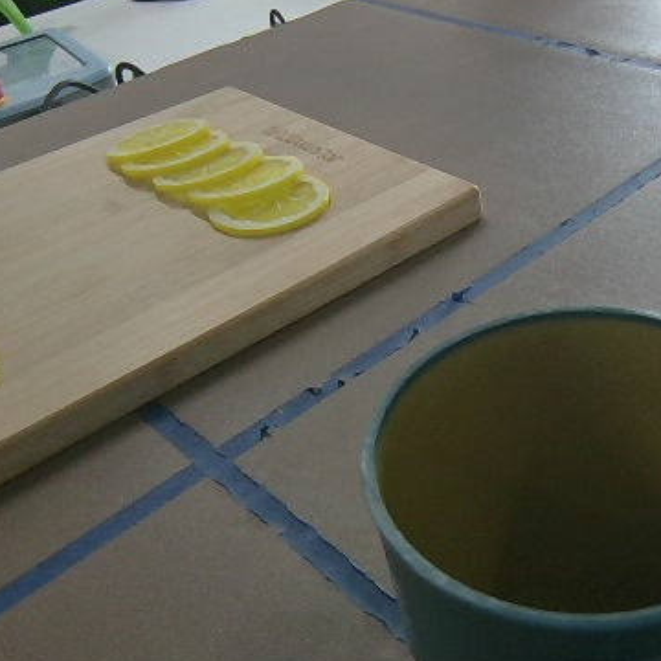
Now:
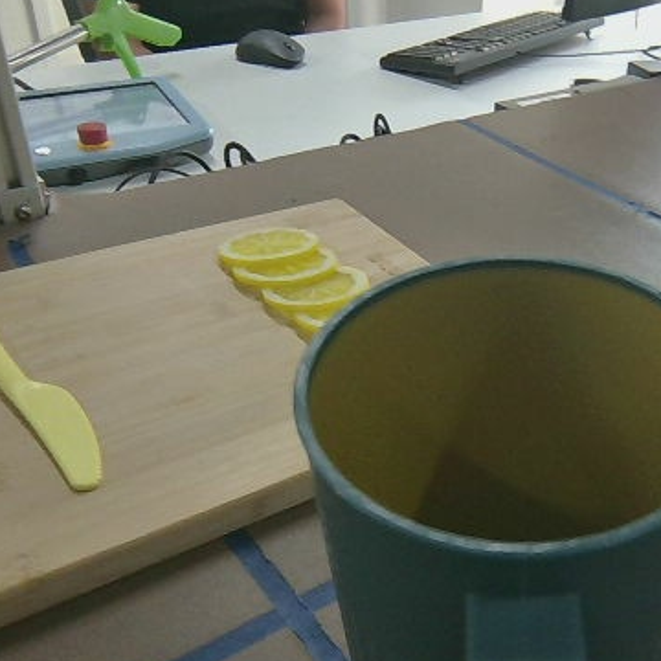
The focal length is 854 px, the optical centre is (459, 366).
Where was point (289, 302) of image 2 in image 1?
[180, 183]
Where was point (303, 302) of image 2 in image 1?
[195, 180]
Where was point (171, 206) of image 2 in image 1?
[55, 127]
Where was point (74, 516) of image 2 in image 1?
out of view
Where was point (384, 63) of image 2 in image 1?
out of view
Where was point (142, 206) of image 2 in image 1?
[26, 134]
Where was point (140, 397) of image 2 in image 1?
[32, 298]
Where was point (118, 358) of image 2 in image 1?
[7, 268]
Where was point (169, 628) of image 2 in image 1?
[85, 502]
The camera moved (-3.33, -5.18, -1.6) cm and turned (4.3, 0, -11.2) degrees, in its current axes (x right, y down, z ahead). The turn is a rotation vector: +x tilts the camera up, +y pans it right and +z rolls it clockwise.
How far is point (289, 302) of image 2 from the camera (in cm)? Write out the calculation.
In image 1: (180, 183)
Lens distortion: small
With the camera's turn undone = (180, 183) rotated by (-4.3, 0, 11.2) degrees = (218, 199)
Disparity in y = 199 − 302 = -103 px
Pixels from centre = 199 − 366 = -167 px
Depth = (focal length × move down − pixels from centre × move ahead) / disparity = (854 × (-5.18) − (-167) × (-1.6)) / (-103) = (-4423.72 − 267.2) / (-103) = -4690.92 / (-103) = 45.5 cm
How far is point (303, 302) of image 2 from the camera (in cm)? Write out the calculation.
In image 1: (195, 180)
Lens distortion: small
With the camera's turn undone = (195, 180) rotated by (-4.3, 0, 11.2) degrees = (233, 199)
Disparity in y = 199 − 302 = -103 px
Pixels from centre = 199 − 366 = -167 px
Depth = (focal length × move down − pixels from centre × move ahead) / disparity = (854 × (-5.18) − (-167) × (-1.6)) / (-103) = (-4423.72 − 267.2) / (-103) = -4690.92 / (-103) = 45.5 cm
